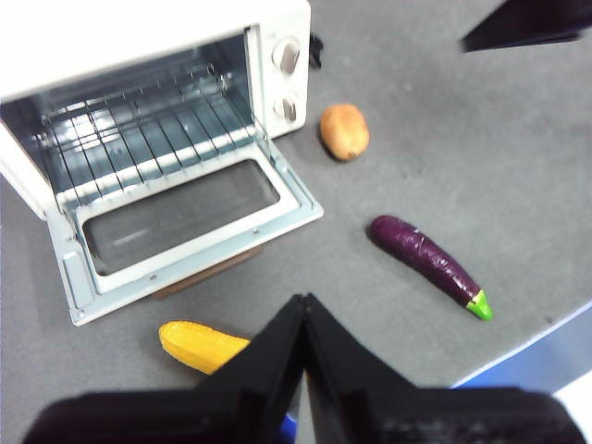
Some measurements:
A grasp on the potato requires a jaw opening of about 6.8 centimetres.
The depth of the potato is 56.7 centimetres.
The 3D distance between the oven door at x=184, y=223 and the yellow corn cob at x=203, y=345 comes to 18.7 centimetres.
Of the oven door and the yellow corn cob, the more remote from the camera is the oven door.
